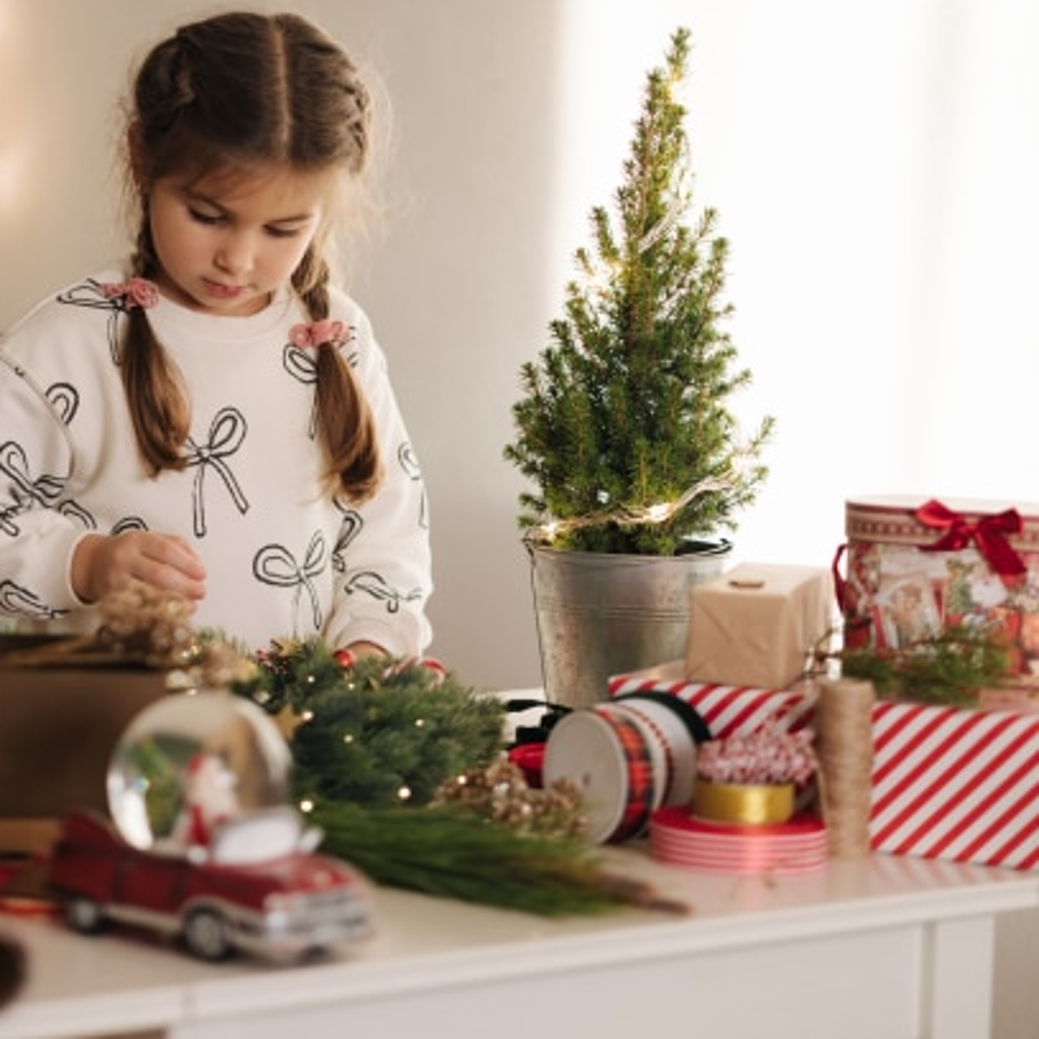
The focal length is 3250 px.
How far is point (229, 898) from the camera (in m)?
1.688
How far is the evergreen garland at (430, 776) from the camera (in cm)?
193.9
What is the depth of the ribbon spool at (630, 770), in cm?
199.4
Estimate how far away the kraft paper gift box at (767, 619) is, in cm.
207.8
